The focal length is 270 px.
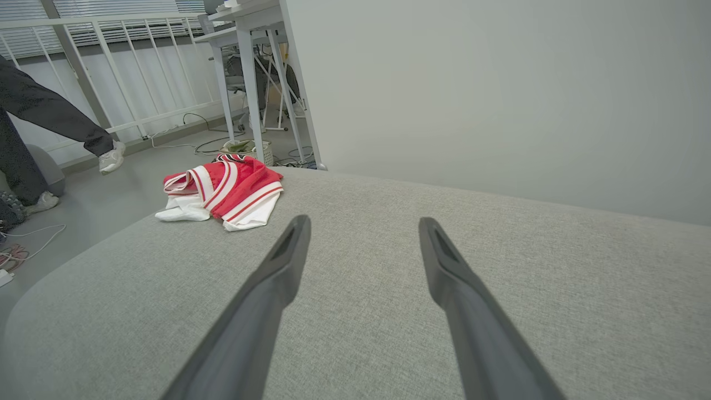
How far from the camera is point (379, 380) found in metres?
0.188

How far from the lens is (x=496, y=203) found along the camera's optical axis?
36.9 cm

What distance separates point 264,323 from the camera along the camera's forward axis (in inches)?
2.63

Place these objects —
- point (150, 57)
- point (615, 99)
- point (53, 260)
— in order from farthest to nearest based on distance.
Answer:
point (150, 57) → point (53, 260) → point (615, 99)

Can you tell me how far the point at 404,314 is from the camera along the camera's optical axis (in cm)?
22.8

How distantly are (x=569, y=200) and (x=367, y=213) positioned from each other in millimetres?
420

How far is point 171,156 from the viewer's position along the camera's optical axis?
2.219 m

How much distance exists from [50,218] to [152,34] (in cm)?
175.6

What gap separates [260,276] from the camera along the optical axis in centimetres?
7.8

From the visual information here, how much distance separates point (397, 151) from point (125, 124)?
8.898ft

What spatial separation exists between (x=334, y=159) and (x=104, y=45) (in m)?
2.468

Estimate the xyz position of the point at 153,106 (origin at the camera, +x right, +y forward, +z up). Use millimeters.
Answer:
(-1873, 2450, 859)

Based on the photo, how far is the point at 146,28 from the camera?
223.8cm

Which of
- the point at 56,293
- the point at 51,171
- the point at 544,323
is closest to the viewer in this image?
the point at 544,323

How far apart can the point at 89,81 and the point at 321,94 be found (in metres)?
2.407

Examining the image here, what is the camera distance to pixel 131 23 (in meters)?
2.138

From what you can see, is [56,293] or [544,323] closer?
[544,323]

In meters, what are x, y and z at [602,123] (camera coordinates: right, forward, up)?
(0.408, 0.433, 0.127)

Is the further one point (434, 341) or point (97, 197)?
point (97, 197)

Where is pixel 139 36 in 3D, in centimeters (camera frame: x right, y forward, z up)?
(-184.0, 221.7, 139.0)

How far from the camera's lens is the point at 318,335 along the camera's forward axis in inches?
8.84

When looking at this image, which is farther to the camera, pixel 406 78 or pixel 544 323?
pixel 406 78

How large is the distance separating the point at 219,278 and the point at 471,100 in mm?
536
